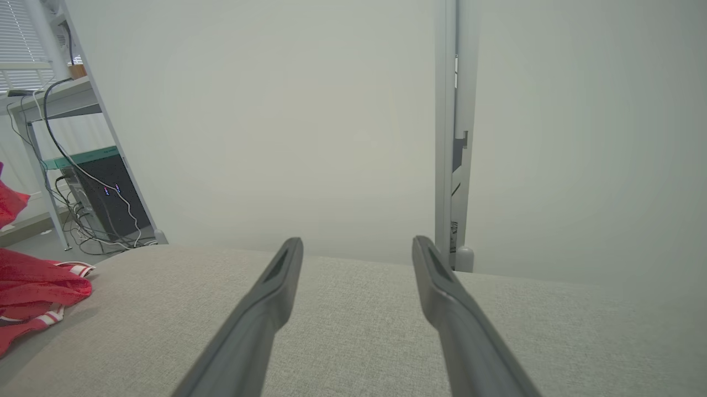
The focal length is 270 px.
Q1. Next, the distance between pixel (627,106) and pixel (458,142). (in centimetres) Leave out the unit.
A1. 27.1

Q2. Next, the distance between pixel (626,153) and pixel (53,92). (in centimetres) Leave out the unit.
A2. 160.3

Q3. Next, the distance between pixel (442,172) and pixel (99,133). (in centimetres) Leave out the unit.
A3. 250.1

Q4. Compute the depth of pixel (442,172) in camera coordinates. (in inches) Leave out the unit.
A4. 22.8

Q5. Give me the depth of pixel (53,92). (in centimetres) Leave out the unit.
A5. 88.2

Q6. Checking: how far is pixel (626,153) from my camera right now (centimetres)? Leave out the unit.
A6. 45.4

